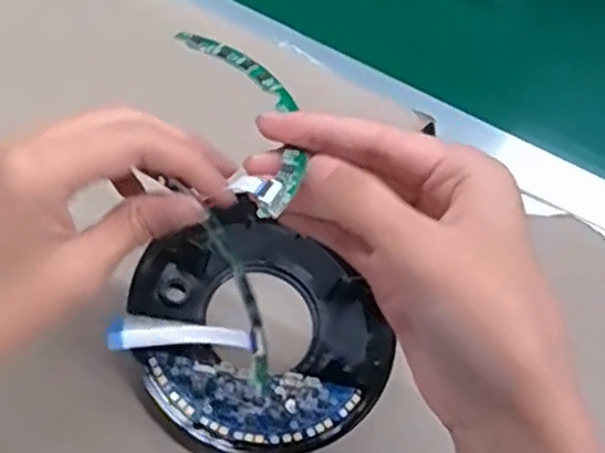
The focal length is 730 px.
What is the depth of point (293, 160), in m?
0.260
